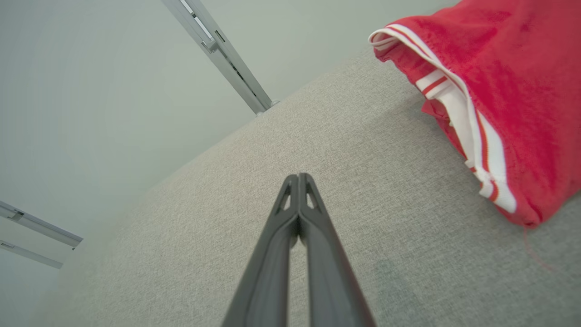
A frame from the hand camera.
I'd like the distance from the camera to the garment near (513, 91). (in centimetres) 12.9 centimetres
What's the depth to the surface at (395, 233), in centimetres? 15.9 centimetres
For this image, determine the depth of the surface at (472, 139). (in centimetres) 13.6 centimetres
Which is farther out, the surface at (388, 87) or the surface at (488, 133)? the surface at (388, 87)
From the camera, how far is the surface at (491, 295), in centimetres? 11.6 centimetres
